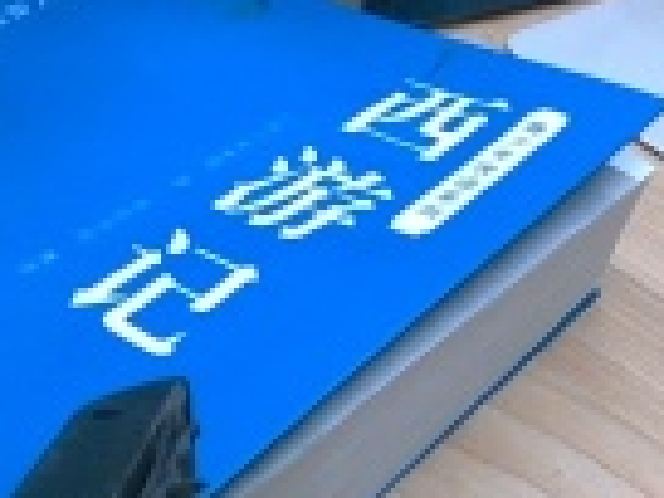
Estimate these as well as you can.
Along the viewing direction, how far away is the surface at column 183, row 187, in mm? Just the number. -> 190
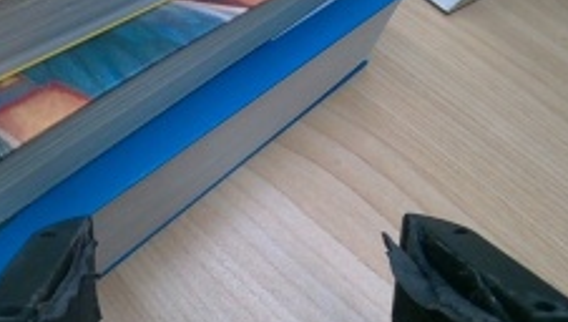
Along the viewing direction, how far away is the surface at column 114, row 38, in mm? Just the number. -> 119
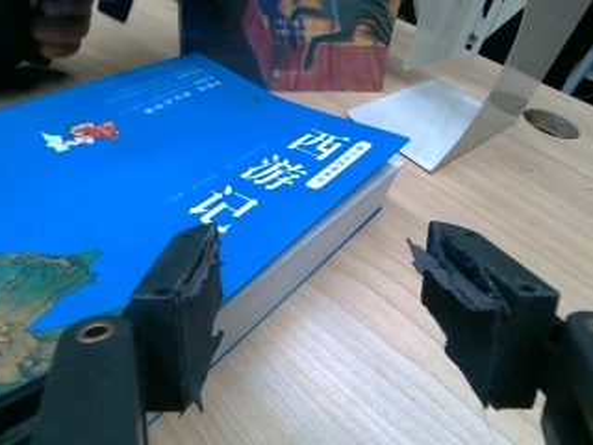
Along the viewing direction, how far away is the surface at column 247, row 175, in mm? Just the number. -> 188
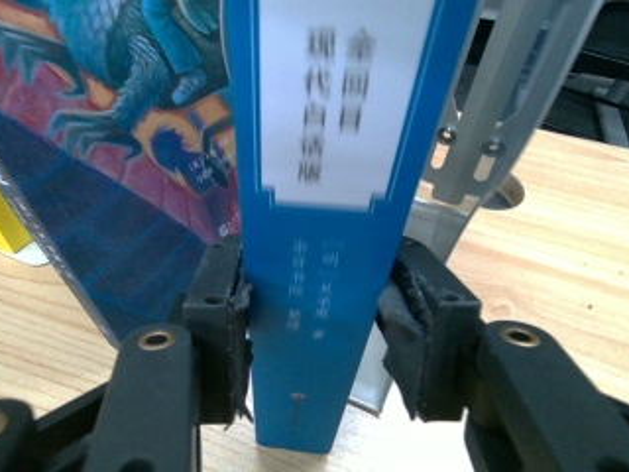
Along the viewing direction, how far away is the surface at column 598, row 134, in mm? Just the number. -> 1537
